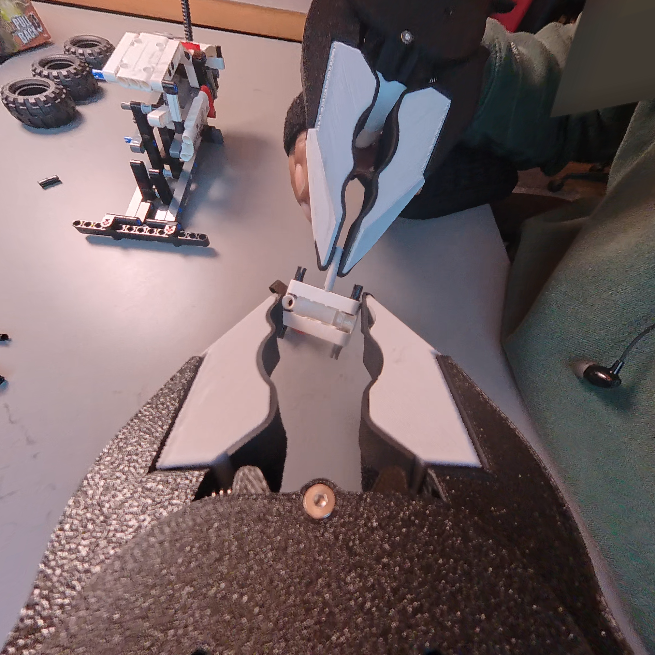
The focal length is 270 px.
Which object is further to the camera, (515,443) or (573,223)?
(573,223)

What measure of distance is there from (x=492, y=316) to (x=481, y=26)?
17.9cm

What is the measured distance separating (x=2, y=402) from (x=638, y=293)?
0.366m

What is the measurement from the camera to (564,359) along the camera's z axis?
173 millimetres

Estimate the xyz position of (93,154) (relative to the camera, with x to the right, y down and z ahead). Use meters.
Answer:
(-0.233, -0.173, 0.274)

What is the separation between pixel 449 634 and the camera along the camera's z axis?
38 mm

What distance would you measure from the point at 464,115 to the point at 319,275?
0.136m

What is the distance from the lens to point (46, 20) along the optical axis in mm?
394

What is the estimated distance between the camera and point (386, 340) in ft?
0.336

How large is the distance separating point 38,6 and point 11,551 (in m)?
0.710

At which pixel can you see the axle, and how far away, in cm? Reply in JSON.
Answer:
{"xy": [331, 278], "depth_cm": 14.4}

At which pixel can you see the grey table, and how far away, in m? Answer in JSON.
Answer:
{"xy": [106, 301], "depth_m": 0.201}

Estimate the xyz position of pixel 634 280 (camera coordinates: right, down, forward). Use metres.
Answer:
(0.168, -0.025, 0.150)

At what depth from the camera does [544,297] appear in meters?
0.187

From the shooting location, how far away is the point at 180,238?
0.727 ft

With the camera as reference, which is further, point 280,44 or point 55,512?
point 280,44

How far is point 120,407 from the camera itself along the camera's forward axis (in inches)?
6.62

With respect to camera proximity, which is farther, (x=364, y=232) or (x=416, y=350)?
(x=364, y=232)

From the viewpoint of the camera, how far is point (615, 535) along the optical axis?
0.147m
